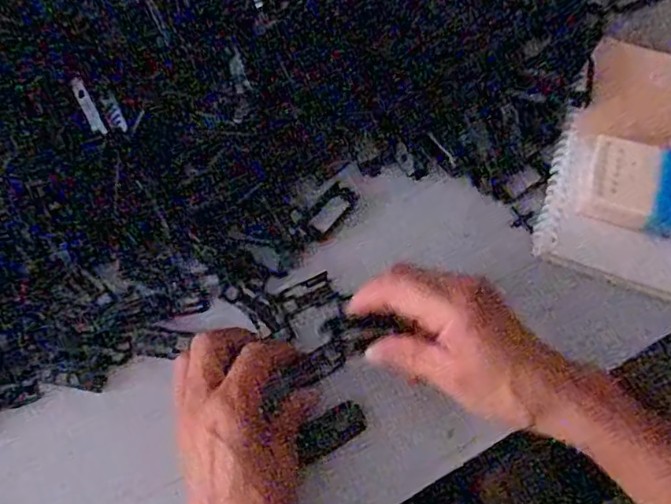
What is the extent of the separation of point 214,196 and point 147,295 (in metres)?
0.083

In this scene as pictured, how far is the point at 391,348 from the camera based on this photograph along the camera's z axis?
0.330 meters

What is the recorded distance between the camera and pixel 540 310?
16.01 inches

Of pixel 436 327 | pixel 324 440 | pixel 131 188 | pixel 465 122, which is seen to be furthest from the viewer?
pixel 465 122

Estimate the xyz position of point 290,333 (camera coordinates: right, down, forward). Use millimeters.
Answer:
(-30, 54, 382)

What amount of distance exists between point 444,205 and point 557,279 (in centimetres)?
9.6

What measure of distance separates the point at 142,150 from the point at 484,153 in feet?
0.814

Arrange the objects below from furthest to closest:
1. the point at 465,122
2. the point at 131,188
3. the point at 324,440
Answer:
the point at 465,122 > the point at 131,188 > the point at 324,440

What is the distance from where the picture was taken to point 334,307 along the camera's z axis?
15.54 inches

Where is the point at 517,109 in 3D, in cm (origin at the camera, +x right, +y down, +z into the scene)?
(14.2, -11.1, 44.6)

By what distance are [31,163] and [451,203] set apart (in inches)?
11.52

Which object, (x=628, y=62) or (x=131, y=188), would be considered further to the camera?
(x=628, y=62)

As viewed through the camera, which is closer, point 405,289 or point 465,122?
point 405,289

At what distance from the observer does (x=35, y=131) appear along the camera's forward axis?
37.9 cm

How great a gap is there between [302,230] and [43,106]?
0.191 meters

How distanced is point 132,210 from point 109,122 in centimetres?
6.1

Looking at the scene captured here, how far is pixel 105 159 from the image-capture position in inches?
15.31

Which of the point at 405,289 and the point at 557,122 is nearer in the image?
the point at 405,289

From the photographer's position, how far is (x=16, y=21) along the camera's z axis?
378 mm

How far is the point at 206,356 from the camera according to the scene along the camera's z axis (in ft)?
1.098

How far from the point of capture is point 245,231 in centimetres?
41.1

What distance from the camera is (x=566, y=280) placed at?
40.7 cm

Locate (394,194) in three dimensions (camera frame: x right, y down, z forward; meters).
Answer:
(0.044, -0.043, 0.428)
